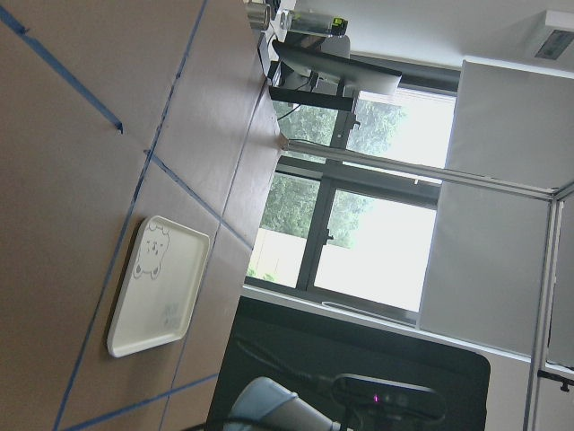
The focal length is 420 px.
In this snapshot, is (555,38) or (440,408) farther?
(555,38)

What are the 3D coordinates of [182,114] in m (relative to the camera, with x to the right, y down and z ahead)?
(-0.178, -0.175, 0.706)

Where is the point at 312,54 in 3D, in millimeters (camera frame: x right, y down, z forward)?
(62, -401, 1023)

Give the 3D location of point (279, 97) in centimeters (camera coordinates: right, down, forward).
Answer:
(-2.5, -37.1, 128.4)

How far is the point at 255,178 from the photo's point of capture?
1235 mm

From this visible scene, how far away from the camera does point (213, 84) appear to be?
80.4 centimetres

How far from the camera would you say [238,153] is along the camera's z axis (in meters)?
1.03

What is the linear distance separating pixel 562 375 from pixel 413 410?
1.14m

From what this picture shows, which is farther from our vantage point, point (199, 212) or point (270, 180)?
point (270, 180)

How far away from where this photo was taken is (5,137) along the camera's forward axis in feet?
1.25

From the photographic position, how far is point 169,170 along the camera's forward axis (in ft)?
2.31

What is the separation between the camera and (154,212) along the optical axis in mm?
685

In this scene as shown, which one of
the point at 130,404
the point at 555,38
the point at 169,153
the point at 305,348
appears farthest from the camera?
the point at 555,38

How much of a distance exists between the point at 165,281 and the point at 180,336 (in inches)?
6.79

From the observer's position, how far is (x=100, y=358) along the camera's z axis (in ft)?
2.02

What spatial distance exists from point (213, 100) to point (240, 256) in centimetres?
56.6

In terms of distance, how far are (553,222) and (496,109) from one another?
1.50 metres

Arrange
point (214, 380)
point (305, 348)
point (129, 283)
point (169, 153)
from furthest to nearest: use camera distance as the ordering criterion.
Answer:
1. point (305, 348)
2. point (214, 380)
3. point (169, 153)
4. point (129, 283)

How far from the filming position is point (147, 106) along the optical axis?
597 mm

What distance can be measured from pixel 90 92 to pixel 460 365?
211.8cm

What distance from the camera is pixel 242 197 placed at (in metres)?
1.15

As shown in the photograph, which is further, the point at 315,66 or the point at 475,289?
the point at 475,289

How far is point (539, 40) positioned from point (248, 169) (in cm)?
219.7
